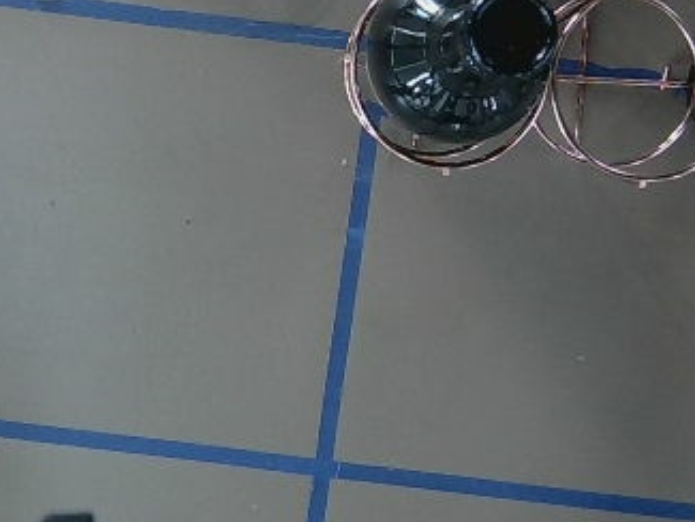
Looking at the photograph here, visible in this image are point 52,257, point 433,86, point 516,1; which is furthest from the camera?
point 52,257

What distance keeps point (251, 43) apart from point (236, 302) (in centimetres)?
14.3

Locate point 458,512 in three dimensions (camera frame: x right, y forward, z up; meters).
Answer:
(0.063, 0.578, -0.141)

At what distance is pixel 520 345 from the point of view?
55.9 centimetres

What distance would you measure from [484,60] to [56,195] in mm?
328

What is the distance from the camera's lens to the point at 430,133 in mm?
386

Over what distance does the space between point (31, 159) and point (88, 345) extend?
108 mm

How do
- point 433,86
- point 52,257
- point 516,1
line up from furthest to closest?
point 52,257 → point 433,86 → point 516,1

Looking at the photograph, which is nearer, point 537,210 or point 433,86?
point 433,86

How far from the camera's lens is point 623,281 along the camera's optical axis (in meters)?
0.553

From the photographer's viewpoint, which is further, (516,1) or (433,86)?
(433,86)

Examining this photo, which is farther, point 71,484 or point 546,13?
point 71,484

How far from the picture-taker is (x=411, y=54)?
359 millimetres

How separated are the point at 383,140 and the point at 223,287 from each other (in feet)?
0.544

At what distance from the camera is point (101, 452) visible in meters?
0.566

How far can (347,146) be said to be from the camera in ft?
1.758

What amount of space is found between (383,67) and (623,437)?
11.71 inches

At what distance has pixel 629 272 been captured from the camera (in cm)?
55.2

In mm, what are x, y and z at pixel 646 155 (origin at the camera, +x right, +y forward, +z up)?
(163, 538, 58)

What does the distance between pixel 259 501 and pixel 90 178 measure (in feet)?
0.672

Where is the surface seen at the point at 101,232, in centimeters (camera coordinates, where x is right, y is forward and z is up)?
(-13.5, 54.2, 1.6)

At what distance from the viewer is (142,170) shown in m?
0.536

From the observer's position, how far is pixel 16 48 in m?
0.521
